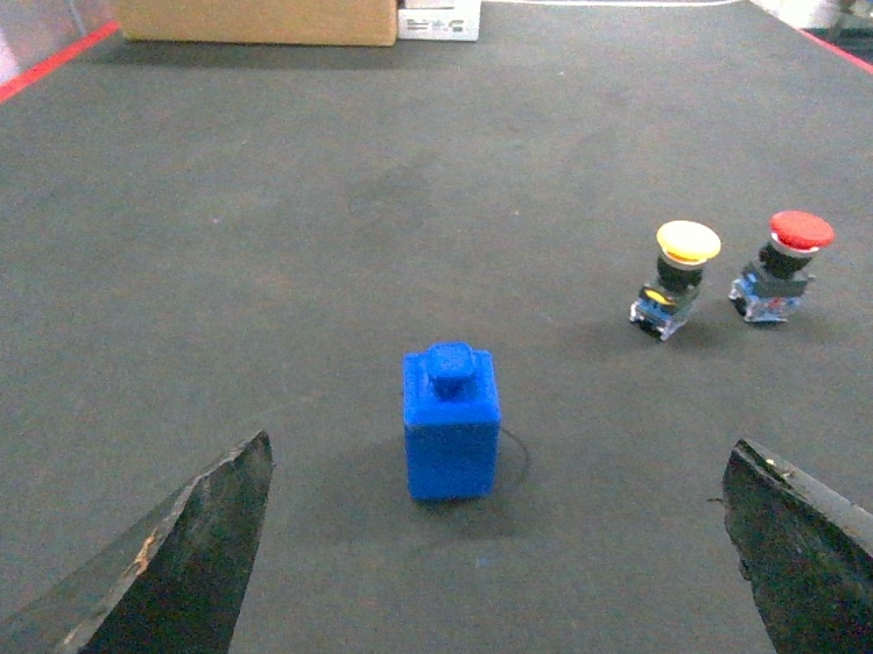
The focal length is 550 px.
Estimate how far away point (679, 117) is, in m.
0.713
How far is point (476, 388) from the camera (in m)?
0.261
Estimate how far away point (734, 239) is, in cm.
49.3
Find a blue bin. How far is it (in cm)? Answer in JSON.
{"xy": [450, 382], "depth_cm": 25.1}
